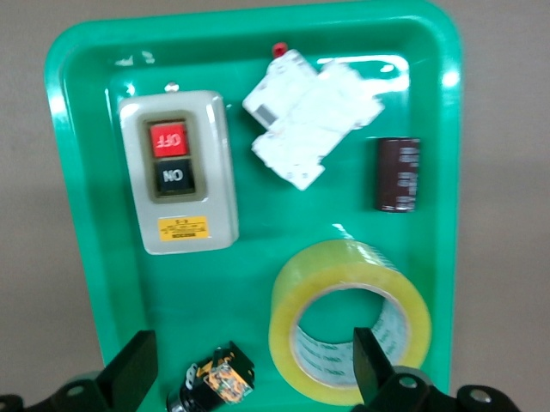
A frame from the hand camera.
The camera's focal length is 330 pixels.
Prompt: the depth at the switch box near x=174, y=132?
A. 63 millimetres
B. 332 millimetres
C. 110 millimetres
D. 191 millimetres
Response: D

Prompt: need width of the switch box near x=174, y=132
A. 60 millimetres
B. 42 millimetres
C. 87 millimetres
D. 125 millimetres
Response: A

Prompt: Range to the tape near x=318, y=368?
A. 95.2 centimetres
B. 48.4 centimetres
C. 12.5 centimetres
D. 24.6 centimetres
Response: D

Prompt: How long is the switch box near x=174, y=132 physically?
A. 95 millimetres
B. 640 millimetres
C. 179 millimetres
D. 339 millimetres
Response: A

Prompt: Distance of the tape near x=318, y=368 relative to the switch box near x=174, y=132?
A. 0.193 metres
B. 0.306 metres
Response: A

